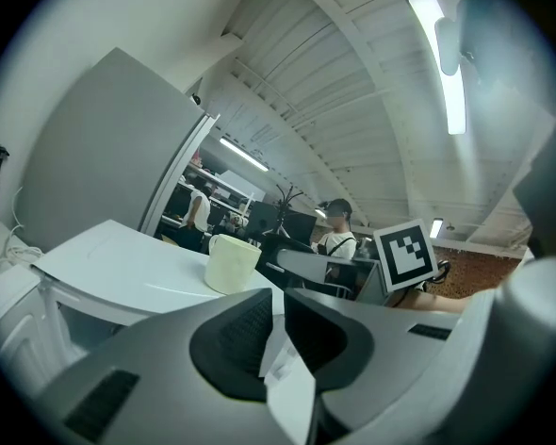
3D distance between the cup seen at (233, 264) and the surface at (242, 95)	2.35 m.
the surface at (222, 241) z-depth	0.22 m.
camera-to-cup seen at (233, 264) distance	0.21 m.
